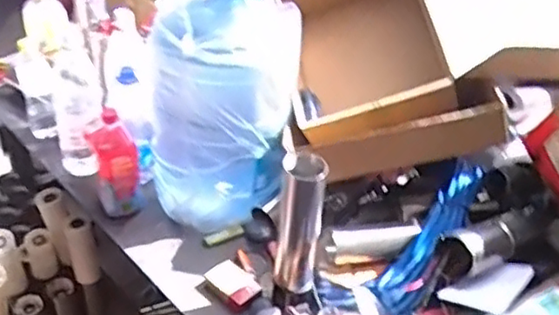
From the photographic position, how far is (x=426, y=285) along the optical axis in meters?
1.066

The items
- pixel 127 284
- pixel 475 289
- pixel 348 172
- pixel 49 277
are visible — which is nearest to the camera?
pixel 475 289

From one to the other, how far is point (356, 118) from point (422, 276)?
287mm

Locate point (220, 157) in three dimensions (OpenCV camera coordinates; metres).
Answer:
(-0.108, -0.001, 1.208)

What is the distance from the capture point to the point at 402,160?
3.812 ft

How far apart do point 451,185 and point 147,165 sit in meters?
0.601

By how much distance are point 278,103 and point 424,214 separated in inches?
12.95

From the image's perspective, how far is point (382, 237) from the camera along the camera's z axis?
1.164 meters

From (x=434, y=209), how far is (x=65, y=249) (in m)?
0.872

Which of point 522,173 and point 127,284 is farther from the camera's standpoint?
point 127,284

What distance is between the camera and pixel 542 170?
1.167m

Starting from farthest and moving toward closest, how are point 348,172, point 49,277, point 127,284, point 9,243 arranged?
point 127,284 → point 49,277 → point 9,243 → point 348,172

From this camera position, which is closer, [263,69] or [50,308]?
[263,69]

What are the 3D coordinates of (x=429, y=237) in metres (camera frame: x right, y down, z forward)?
(0.249, 0.135, 1.122)

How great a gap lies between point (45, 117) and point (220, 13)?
1.725 ft

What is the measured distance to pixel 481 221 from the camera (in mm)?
1181

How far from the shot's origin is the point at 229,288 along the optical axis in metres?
1.136

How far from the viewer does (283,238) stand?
108.3 centimetres

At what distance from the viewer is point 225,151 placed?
1.205 meters

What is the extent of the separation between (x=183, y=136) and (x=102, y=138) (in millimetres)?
211

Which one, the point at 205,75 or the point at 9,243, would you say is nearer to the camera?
the point at 205,75

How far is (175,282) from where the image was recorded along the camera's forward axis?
1.168 m

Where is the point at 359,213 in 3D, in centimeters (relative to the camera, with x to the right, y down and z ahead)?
(15.2, 10.7, 127.5)
